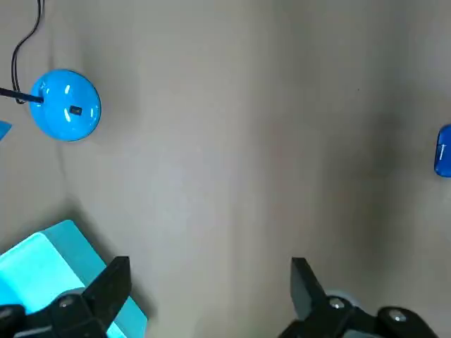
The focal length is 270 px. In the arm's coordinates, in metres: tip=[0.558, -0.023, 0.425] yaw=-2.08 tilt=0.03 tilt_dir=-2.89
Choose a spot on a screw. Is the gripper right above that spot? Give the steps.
Screw: at (395, 313)
Going straight down, the gripper lands at: (221, 166)
Gap right in the picture ≈ 0.065 m
Gap up in the picture ≈ 0.013 m (measured parallel to the ground, though from here the point appears below the landing spot)
Picture right, in the arm's axes = (cos(yaw), sin(yaw)) = (cos(-2.08), sin(-2.08)) = (-0.487, -0.873)
Picture up, in the arm's axes = (-sin(yaw), cos(yaw)) = (0.873, -0.487)
Move = gap right × picture right + gap up × picture up = 0.065 × (-0.487, -0.873) + 0.013 × (0.873, -0.487) = (-0.020, -0.063) m
Target = tip + move = (0.558, -0.023) + (-0.020, -0.063) = (0.538, -0.086) m
Distance to move = √((-0.020)² + (-0.063)²) = 0.066 m
Lined up (within 0.02 m)? 0.066 ≥ 0.02, so no
